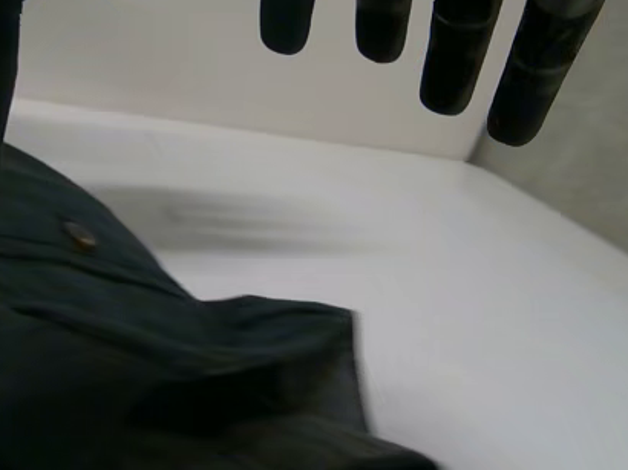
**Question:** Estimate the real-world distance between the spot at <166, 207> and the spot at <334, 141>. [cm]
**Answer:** 39.7 centimeters

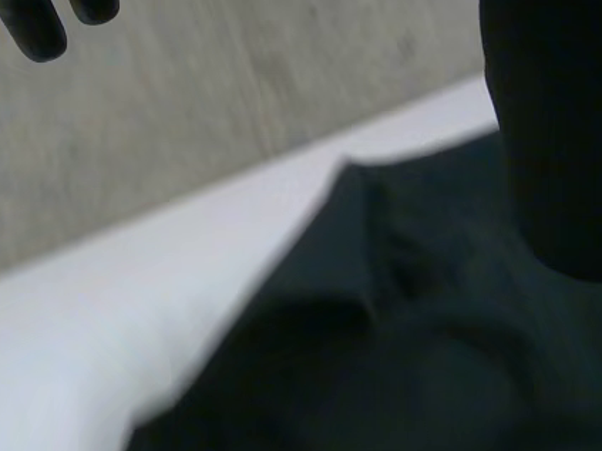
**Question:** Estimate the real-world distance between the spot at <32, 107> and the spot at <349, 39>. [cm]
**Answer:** 36.9 centimeters

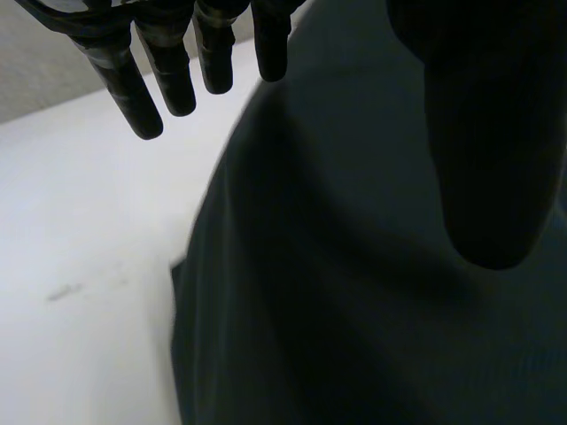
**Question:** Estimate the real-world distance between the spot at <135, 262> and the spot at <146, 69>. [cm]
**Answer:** 58.3 centimeters

